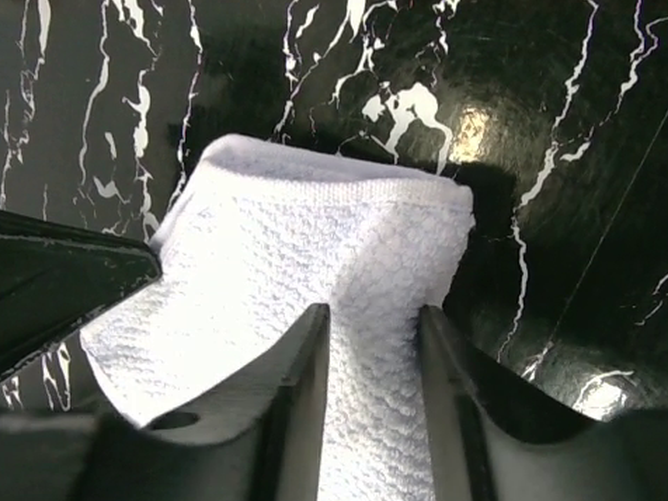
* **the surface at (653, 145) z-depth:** 125 mm
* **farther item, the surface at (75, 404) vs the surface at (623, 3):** the surface at (75, 404)
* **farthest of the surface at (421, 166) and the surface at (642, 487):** the surface at (421, 166)
